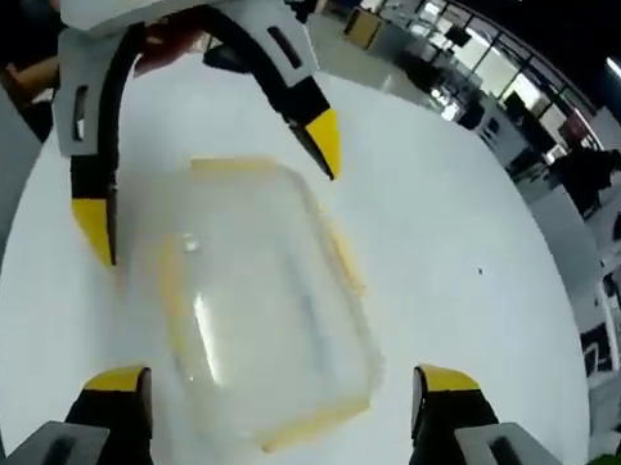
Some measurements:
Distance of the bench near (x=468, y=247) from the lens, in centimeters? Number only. 38.7
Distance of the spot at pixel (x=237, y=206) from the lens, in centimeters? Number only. 25.4
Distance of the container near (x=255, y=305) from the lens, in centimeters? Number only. 20.9
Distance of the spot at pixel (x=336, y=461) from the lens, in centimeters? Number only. 15.8
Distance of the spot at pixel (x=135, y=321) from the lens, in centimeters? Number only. 16.2
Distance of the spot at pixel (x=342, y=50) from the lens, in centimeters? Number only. 324.6
